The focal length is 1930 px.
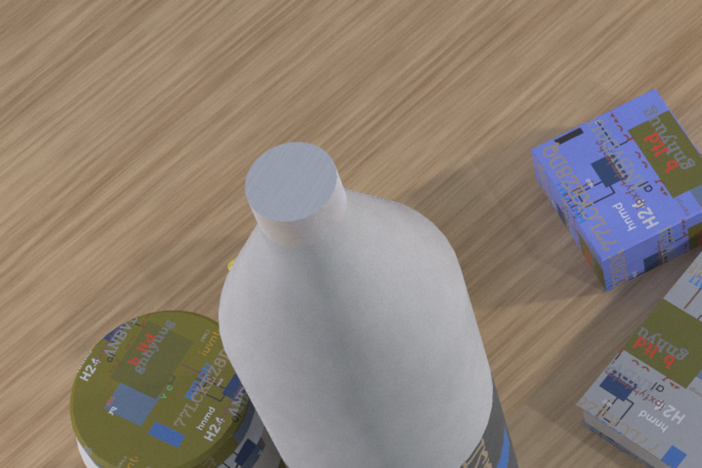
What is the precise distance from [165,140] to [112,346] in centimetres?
23.3

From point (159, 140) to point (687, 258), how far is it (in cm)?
28.7

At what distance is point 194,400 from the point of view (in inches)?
31.13

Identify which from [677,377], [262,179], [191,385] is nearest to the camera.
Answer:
[262,179]

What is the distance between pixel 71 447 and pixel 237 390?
179mm

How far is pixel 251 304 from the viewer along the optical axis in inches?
25.65

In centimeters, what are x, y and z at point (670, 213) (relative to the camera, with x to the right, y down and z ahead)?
(15.0, -0.9, 90.5)

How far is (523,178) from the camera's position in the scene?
3.175 feet

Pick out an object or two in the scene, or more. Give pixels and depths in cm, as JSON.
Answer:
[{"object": "box", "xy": [626, 188], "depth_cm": 91.7}]

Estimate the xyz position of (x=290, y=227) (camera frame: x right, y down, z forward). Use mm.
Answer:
(-19, -2, 609)

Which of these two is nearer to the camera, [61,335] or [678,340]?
[678,340]

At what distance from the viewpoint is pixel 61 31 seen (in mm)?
1077

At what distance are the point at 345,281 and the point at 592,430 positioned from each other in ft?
0.952

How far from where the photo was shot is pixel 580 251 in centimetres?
94.0

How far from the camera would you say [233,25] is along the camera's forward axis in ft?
3.462

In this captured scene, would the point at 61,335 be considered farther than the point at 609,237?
Yes

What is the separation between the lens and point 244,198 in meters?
0.995

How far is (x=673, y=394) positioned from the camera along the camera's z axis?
2.849ft
